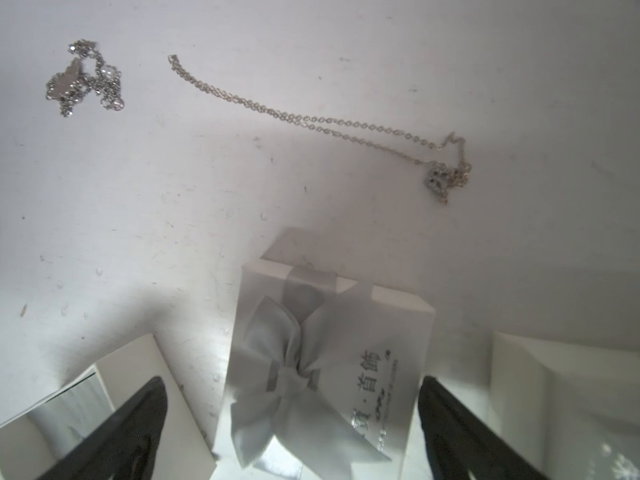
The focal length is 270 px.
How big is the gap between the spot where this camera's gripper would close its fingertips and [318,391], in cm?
0.9

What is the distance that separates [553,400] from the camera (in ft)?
0.29

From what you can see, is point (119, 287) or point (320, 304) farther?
point (119, 287)

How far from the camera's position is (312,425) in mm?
93

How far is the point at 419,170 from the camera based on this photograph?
0.408ft

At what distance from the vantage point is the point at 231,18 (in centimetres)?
12.8

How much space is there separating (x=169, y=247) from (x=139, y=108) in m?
0.07

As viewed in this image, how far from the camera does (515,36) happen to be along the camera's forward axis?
0.396 ft

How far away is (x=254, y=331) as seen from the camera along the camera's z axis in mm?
103

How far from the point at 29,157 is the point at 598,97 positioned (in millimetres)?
278

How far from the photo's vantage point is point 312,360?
100mm

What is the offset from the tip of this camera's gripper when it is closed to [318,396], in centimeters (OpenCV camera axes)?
(0.8, 0.3, 0.2)

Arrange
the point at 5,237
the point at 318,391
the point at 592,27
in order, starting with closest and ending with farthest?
the point at 318,391 < the point at 592,27 < the point at 5,237

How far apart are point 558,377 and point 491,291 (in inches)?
1.52

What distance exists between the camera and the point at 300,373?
0.328 ft

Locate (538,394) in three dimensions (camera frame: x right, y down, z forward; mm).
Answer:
(66, 44, 91)

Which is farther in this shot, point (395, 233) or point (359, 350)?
point (395, 233)

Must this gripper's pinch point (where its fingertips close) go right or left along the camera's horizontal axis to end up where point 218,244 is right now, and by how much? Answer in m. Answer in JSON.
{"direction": "left", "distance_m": 0.042}

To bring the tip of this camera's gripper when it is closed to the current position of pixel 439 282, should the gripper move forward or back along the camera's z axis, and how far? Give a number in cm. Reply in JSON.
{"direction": "forward", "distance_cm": 3.0}

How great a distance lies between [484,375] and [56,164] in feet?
0.78

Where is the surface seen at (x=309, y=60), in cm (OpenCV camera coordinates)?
(-0.6, -7.9, 12.6)

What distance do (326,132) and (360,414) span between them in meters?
0.11

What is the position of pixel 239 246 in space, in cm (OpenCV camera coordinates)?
(-4.0, 0.3, 13.0)

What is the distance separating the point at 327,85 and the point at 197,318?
0.407 ft

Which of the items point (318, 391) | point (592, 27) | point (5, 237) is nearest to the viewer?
point (318, 391)

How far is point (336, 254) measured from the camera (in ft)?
0.42
